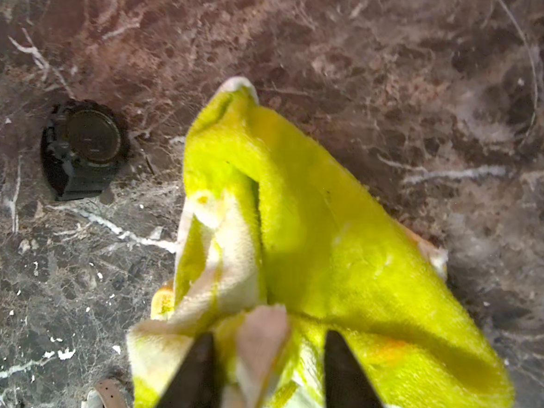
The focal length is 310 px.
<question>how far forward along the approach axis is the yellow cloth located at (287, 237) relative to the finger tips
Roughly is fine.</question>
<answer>0.05 meters</answer>
